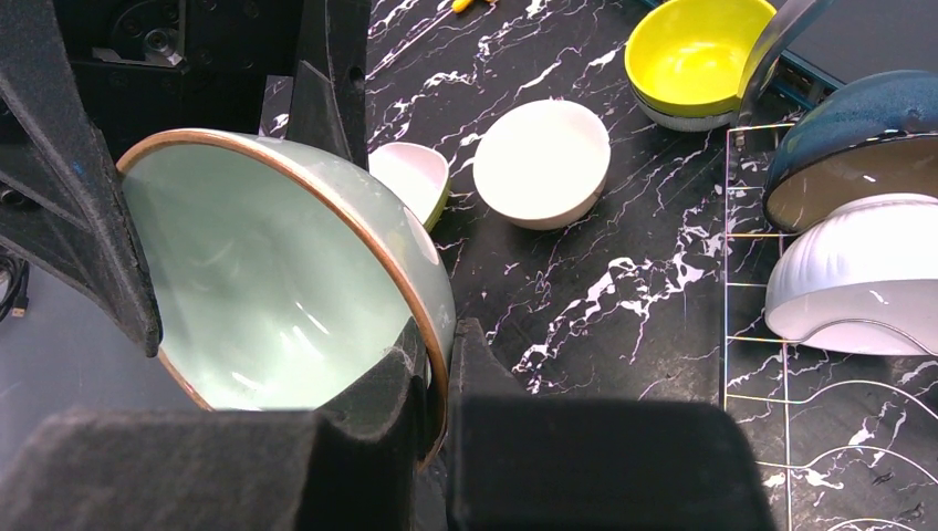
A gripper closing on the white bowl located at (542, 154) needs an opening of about 11.4 centimetres.
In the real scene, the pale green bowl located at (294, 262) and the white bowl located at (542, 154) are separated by 32.8 centimetres, point to point.
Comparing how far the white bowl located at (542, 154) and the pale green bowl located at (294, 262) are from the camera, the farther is the white bowl.
